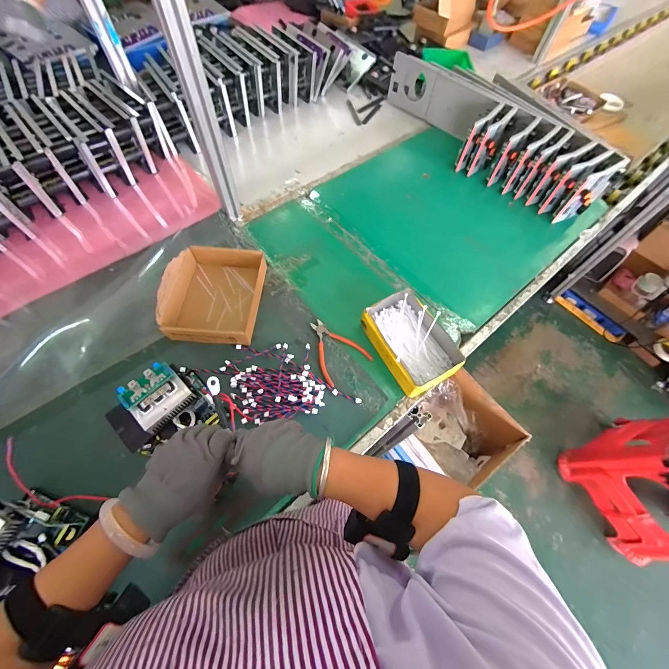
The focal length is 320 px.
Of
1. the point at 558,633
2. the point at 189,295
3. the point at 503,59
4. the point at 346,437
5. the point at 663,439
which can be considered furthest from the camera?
the point at 503,59

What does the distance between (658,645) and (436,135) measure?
1879 mm

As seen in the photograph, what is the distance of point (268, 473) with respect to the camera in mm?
317

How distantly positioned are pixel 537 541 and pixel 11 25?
2441 mm

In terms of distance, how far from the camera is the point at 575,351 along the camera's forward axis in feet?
5.009

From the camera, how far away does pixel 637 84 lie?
1.457m

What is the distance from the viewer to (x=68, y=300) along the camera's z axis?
722 millimetres

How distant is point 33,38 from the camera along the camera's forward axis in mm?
997

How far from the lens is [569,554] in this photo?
1181 mm

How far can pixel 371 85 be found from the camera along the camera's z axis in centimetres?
118.1

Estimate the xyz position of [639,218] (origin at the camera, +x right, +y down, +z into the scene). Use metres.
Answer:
(1.156, -0.437, 1.202)

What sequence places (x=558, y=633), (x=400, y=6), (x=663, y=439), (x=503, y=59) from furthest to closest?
(x=400, y=6), (x=503, y=59), (x=663, y=439), (x=558, y=633)

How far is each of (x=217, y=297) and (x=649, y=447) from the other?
1445 millimetres

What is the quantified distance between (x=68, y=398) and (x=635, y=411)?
7.331ft

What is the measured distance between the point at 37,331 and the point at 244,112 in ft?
2.840

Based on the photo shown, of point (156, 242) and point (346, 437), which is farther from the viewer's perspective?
point (156, 242)

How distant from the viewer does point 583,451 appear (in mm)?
1255

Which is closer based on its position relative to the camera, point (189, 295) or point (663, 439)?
point (189, 295)

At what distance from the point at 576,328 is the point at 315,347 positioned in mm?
1599

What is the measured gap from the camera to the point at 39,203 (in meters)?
0.811

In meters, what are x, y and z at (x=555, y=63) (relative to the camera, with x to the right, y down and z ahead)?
(0.958, -1.176, 1.376)

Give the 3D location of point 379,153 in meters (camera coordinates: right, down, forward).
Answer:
(0.143, -0.576, 1.011)

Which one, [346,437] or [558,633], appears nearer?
[558,633]
